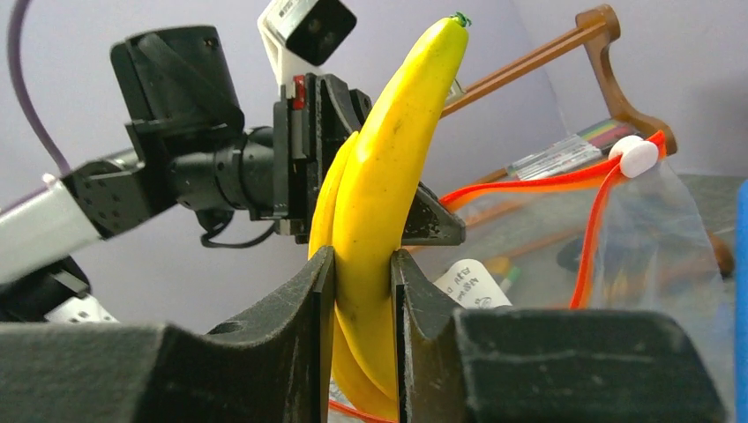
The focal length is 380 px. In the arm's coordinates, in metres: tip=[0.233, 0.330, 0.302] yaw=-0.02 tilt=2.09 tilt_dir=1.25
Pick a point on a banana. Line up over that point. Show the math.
Banana: pixel (383, 169)
Going straight down, the gripper lands at: (366, 257)
Error right in the picture ≈ 0.022 m
Error up in the picture ≈ -0.013 m (as if seen from straight overhead; perspective puts the point's pixel above the landing spot)
Picture right, in the arm's axes = (cos(yaw), sin(yaw)) = (cos(-0.02), sin(-0.02)) = (1.000, -0.020)
Picture up, in the arm's axes = (-sin(yaw), cos(yaw)) = (0.020, 1.000)
Move = error right · picture right + error up · picture up = 0.022 · (1.000, -0.020) + (-0.013) · (0.020, 1.000) = (0.022, -0.013) m
Goal = tip + move = (0.233, 0.330) + (0.022, -0.013) = (0.255, 0.317) m
Length of the move = √(0.022² + (-0.013)²) = 0.026 m
Lined up before the move (within 0.02 m)? 0.026 ≥ 0.02, so no
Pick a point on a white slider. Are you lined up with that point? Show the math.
White slider: pixel (637, 152)
Going straight down, the gripper lands at: (366, 257)
Error right in the picture ≈ 0.116 m
Error up in the picture ≈ 0.017 m
Picture right, in the arm's axes = (cos(yaw), sin(yaw)) = (cos(-0.02), sin(-0.02)) = (1.000, -0.020)
Picture up, in the arm's axes = (-sin(yaw), cos(yaw)) = (0.020, 1.000)
Move = error right · picture right + error up · picture up = 0.116 · (1.000, -0.020) + 0.017 · (0.020, 1.000) = (0.116, 0.015) m
Goal = tip + move = (0.233, 0.330) + (0.116, 0.015) = (0.349, 0.345) m
Length of the move = √(0.116² + 0.015²) = 0.117 m
Lined up (within 0.02 m)? 0.117 ≥ 0.02, so no
